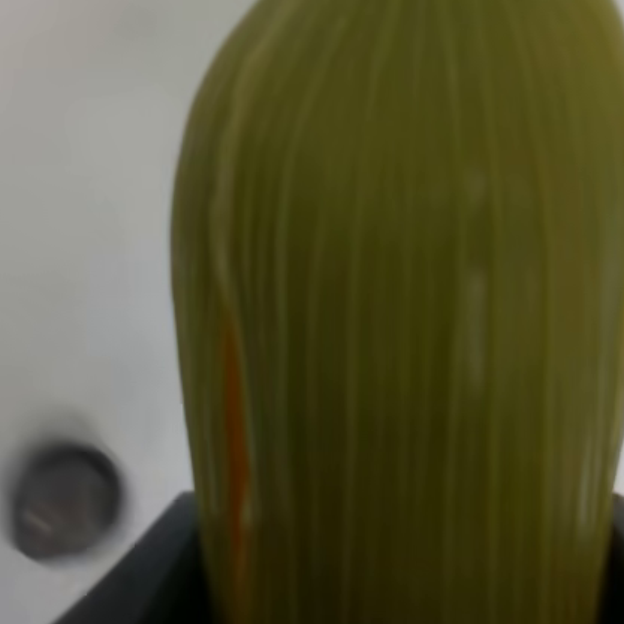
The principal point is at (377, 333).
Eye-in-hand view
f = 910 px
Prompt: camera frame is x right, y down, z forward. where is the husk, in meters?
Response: [0.004, -0.003, 0.083]

